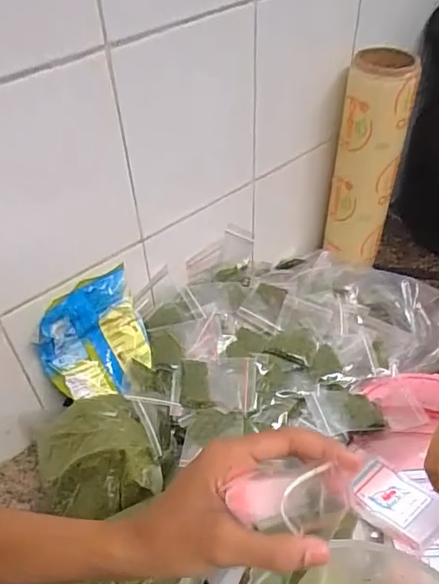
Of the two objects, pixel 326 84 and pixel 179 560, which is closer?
pixel 179 560

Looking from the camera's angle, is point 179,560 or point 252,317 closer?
point 179,560

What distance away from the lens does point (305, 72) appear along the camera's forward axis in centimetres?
78.9

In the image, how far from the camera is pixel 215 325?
71.7 cm

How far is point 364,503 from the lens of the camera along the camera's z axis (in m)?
0.565

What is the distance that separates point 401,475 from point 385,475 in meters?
0.020

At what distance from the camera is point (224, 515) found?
274mm

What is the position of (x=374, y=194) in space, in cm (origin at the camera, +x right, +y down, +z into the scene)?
(24.0, -13.1, 86.1)

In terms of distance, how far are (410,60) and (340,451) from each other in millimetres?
631

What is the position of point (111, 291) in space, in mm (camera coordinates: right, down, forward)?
(-132, 12, 676)

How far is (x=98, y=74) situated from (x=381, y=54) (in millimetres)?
406

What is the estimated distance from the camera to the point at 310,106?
819 millimetres

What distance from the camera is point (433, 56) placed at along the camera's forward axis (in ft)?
2.921

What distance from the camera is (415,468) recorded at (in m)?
0.607

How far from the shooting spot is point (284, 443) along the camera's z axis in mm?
301

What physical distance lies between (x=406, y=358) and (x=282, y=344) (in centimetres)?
19.0

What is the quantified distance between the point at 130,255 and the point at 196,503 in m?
0.433

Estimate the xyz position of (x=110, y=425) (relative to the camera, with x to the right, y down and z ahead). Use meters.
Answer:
(-0.123, 0.155, 0.571)

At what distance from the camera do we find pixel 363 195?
86.9 centimetres

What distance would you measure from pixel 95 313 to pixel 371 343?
14.56 inches
